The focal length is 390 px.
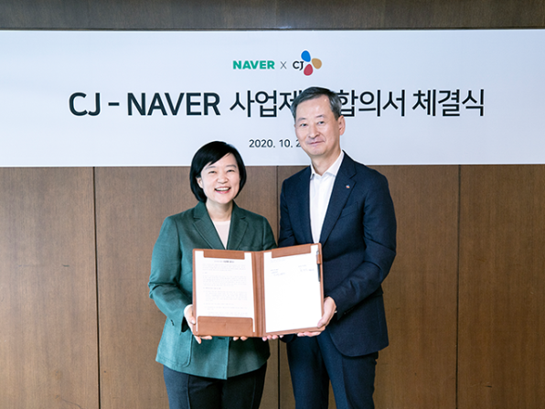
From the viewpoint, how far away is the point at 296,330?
59.5 inches

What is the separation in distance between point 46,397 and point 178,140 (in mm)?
1940

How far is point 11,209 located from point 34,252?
1.05ft

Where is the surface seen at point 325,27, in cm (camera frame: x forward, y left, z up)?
(250, -34, 115)

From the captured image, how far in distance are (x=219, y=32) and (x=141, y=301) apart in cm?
184

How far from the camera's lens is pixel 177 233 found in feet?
5.35

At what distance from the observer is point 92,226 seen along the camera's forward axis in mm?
2608

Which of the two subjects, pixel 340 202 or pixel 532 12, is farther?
pixel 532 12

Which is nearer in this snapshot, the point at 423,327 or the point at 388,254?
the point at 388,254

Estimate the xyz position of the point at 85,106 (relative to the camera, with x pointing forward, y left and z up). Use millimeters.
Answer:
(2536, 1207, 632)

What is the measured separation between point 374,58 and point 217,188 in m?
1.53

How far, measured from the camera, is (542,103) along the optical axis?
2.50m

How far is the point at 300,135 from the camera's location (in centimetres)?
172

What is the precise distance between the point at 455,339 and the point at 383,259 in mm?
1415

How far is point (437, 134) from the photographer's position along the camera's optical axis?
8.24ft

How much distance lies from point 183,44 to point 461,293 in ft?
8.11

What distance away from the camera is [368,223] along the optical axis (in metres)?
1.66

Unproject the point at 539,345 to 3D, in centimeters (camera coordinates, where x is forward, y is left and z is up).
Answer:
(258, -182, -96)

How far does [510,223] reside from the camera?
8.42 feet

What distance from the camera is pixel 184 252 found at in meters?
1.62

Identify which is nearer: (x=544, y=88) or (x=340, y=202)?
(x=340, y=202)
